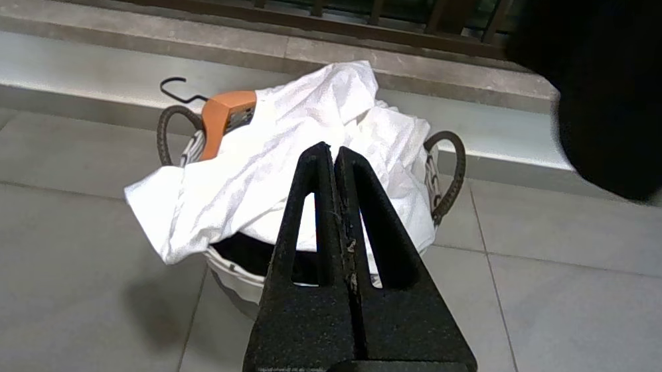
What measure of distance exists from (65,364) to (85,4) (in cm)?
74.9

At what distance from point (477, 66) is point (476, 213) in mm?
339

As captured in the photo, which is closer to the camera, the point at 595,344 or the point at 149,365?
the point at 149,365

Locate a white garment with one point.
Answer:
(295, 156)

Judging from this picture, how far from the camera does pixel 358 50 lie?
0.960 meters

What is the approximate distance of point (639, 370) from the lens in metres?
0.861

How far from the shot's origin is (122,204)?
908mm

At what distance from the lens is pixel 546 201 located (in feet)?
3.676

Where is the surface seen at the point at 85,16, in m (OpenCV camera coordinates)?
(-0.538, -0.373, 0.892)

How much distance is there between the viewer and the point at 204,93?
3.319 feet

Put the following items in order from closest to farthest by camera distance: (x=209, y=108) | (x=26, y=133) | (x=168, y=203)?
(x=168, y=203)
(x=209, y=108)
(x=26, y=133)

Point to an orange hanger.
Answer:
[218, 120]

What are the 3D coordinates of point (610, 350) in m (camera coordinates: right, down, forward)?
(0.533, 0.315, 0.875)

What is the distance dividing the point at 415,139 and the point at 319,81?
184 millimetres

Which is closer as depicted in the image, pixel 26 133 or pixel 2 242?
pixel 2 242

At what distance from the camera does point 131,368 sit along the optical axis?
2.286ft

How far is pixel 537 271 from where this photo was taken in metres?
0.964

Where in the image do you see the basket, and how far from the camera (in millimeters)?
(232, 276), 508 millimeters

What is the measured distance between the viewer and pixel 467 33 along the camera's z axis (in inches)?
38.61

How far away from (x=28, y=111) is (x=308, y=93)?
827mm
